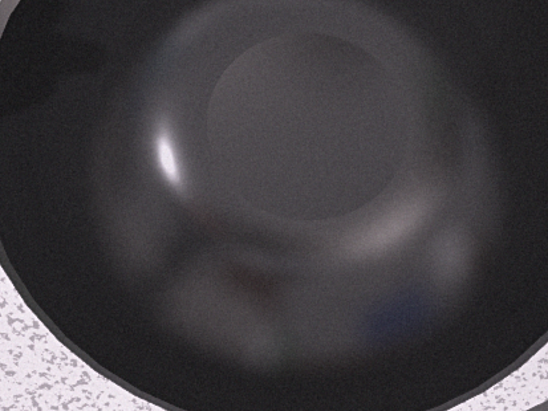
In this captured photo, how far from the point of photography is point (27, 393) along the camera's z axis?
28.0 cm

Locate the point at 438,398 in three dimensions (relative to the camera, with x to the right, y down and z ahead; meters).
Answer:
(0.050, 0.059, 0.192)

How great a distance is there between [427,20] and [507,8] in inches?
1.06

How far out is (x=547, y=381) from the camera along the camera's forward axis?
0.255 m

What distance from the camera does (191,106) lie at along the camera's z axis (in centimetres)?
20.6

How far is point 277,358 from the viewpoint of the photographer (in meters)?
0.217

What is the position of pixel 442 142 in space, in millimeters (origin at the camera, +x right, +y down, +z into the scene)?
(54, -20, 203)

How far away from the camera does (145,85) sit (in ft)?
0.647

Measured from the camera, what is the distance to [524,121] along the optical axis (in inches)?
7.01

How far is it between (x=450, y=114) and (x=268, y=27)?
6.1 cm

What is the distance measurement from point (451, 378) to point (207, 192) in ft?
0.325

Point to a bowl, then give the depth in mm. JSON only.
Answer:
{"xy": [299, 182], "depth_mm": 216}

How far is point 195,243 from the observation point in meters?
0.221

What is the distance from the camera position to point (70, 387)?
0.276 m

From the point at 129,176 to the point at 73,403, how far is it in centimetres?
12.5
